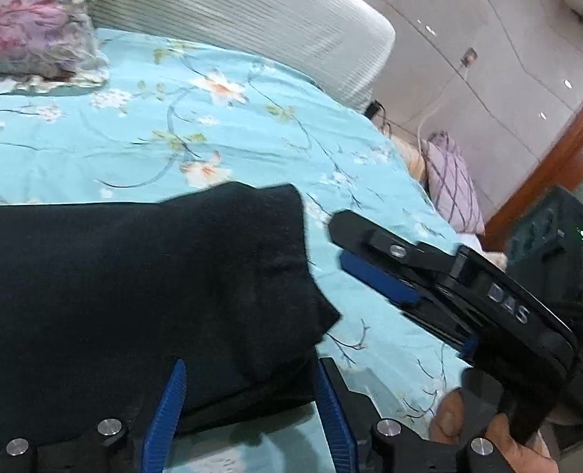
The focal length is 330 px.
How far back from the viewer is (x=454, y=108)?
1350mm

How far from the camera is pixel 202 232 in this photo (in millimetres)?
155

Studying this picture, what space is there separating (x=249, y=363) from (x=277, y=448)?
0.258 ft

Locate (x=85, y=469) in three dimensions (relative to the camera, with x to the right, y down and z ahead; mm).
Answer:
(-44, 50, 47)

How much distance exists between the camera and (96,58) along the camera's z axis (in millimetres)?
381

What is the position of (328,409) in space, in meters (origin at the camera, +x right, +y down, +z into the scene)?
(0.013, 0.054, 0.092)

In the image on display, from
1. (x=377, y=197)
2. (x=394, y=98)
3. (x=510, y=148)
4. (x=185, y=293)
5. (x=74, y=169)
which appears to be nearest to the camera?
(x=185, y=293)

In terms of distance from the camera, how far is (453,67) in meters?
1.171

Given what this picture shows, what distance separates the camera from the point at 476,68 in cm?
121.1

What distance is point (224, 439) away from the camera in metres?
0.167

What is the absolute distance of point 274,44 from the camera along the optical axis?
62.6 centimetres

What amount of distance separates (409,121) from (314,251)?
4.001 feet

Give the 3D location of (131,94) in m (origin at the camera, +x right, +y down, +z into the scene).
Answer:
(-0.218, -0.211, 0.396)

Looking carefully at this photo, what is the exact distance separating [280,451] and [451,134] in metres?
1.684

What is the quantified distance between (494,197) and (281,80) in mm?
1515

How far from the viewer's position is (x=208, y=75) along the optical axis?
0.520 m

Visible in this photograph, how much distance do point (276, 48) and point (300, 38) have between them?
67 mm

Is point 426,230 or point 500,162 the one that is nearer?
point 426,230

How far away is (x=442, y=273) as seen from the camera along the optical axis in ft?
0.407

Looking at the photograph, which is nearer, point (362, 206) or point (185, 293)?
point (185, 293)

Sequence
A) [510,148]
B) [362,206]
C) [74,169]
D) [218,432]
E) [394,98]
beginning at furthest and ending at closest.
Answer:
[510,148]
[394,98]
[362,206]
[74,169]
[218,432]

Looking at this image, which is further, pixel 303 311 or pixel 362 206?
pixel 362 206

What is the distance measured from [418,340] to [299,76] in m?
0.619
